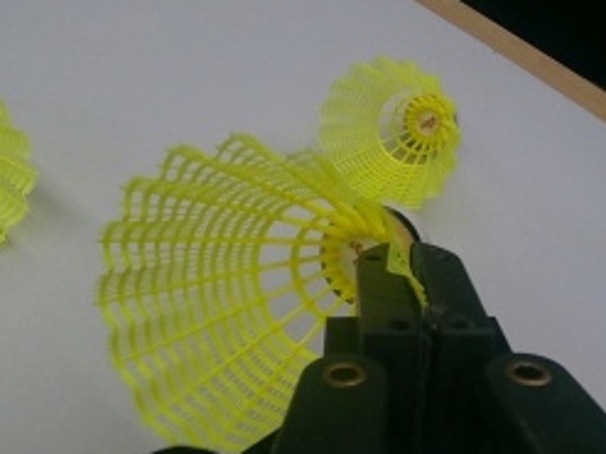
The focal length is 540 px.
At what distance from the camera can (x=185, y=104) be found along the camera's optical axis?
0.264 meters

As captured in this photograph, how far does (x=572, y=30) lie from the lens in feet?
5.211

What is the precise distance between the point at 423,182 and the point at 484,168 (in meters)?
0.063

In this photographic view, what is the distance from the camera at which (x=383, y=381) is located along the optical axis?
0.070 meters

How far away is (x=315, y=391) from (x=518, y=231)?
0.214 meters

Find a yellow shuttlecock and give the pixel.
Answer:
[219,315]

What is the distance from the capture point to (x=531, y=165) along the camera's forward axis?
0.294 m

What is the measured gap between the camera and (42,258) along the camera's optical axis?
0.190 meters

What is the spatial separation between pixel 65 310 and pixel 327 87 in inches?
7.27

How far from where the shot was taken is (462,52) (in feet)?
1.212

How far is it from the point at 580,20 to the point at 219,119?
5.488 feet

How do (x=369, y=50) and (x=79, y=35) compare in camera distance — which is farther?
(x=369, y=50)

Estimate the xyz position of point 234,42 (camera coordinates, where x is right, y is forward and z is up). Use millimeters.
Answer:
(-37, 310, 103)

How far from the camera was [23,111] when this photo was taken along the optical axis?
0.778ft

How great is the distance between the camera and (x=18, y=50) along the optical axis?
0.264 m

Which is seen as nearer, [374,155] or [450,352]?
[450,352]

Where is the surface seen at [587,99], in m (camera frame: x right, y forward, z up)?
(0.227, 0.407, 0.102)

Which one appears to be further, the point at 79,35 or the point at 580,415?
the point at 79,35
